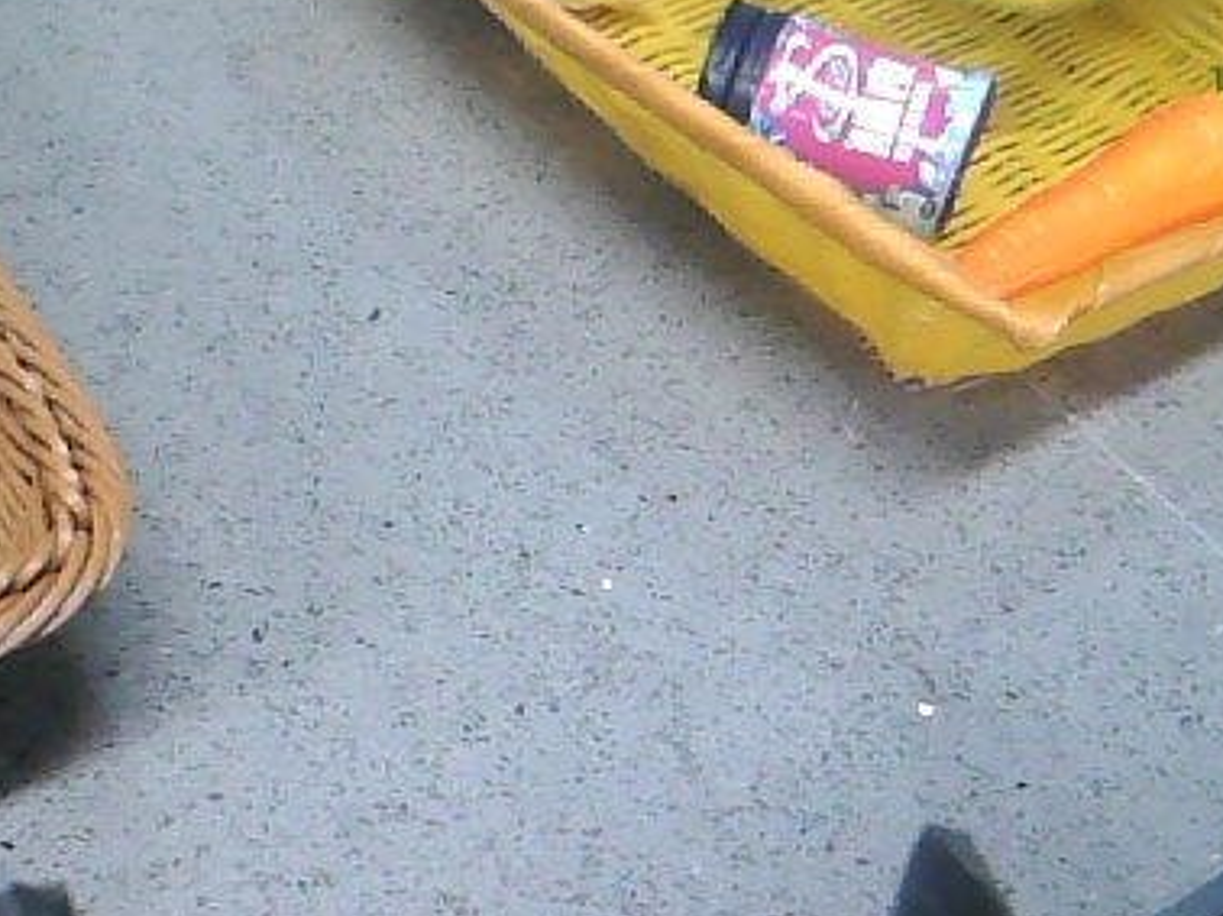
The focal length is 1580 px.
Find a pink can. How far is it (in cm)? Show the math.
Pixel: (846, 108)
Edge pixels: (704, 75), (969, 159)
Apparent size = sqrt((969 - 704)**2 + (159 - 75)**2) = 278 px
Actual size ~ 7.7 cm
Depth = focal length * actual size / apparent size = 1580 * 7.7 / 278 = 43.8 cm
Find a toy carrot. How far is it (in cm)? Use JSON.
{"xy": [1153, 189], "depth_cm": 44.7}
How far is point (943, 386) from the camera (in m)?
0.445
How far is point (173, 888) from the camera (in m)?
0.317
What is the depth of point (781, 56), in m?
0.441
